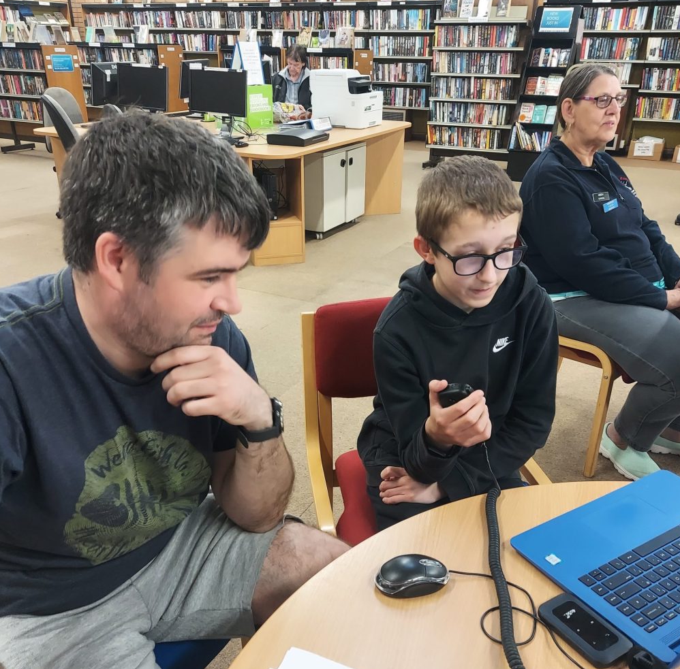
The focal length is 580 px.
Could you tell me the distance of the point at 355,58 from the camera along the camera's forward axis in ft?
22.1

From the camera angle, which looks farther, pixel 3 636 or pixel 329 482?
pixel 329 482

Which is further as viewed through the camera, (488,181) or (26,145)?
(26,145)

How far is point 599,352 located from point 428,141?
5966mm

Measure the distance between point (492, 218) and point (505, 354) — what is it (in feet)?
1.04

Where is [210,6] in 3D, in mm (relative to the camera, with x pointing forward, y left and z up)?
(8491, 1898, 4803)

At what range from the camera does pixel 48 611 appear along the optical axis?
937mm

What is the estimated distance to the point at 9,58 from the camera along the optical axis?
8.21 metres

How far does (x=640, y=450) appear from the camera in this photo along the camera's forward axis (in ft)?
6.76

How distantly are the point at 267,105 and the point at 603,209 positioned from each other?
3.37m

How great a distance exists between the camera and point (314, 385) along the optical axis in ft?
4.74

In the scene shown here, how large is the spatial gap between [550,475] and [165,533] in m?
1.52

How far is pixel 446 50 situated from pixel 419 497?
6.78 meters

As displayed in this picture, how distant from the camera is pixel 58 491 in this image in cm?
87

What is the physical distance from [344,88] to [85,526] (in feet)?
14.3

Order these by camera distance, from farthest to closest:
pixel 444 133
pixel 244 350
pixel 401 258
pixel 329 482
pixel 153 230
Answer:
pixel 444 133 > pixel 401 258 > pixel 329 482 > pixel 244 350 > pixel 153 230

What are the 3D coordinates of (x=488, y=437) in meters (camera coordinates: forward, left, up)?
(1.01, -0.26, -0.18)

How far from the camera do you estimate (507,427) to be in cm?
132

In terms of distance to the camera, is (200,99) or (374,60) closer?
(200,99)

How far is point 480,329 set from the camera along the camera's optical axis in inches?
49.6

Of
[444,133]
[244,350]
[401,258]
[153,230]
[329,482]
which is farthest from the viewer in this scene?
[444,133]

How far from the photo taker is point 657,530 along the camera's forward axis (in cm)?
88

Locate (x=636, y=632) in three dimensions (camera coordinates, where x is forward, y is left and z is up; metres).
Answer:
(0.72, -0.37, -0.37)
